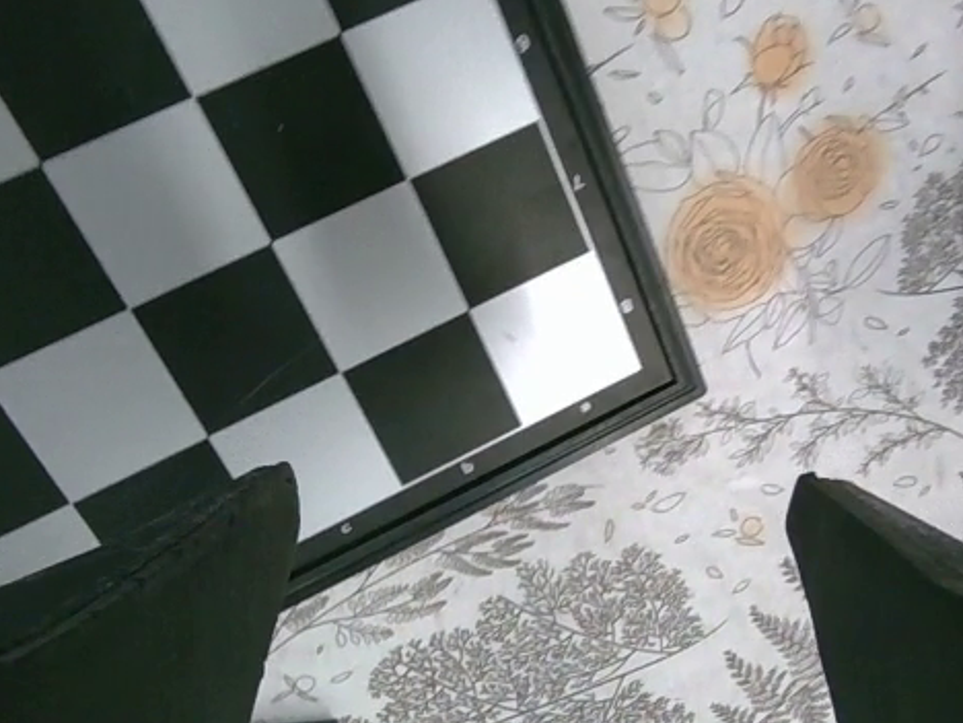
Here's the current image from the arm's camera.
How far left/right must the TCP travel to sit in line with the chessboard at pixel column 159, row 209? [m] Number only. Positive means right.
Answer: -0.088
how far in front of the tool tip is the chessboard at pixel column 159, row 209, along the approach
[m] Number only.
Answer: 0.077
